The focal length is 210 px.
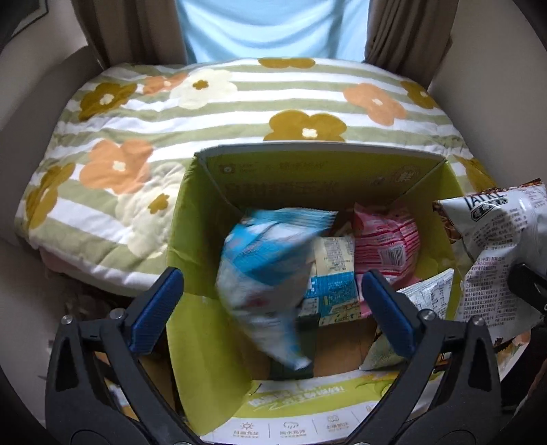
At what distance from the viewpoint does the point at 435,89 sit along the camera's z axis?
876 millimetres

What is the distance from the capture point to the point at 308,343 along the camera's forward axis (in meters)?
0.18

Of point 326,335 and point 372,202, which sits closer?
point 326,335

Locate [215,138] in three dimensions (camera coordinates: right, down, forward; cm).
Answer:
(-17.5, -21.8, 60.2)

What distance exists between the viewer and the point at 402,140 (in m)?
0.64

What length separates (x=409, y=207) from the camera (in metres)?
0.26

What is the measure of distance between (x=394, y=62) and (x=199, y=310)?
148.6 cm

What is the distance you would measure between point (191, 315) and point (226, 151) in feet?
0.47

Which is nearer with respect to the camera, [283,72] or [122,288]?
[122,288]

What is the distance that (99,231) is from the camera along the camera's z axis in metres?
0.39

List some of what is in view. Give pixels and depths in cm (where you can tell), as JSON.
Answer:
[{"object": "open green cardboard box", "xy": [191, 218], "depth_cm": 17.2}, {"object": "flowered striped quilt", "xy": [239, 113], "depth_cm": 65.7}, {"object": "blurred blue-and-white bag", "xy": [263, 273]}]

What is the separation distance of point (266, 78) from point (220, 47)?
1.882ft

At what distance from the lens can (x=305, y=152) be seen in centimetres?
19.1

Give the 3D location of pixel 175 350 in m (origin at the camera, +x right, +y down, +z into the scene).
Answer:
(-0.066, 0.095, 0.108)

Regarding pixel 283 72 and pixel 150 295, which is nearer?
pixel 150 295

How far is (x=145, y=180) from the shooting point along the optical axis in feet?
1.71

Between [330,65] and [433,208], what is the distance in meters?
0.90

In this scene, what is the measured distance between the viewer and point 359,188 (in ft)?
0.81
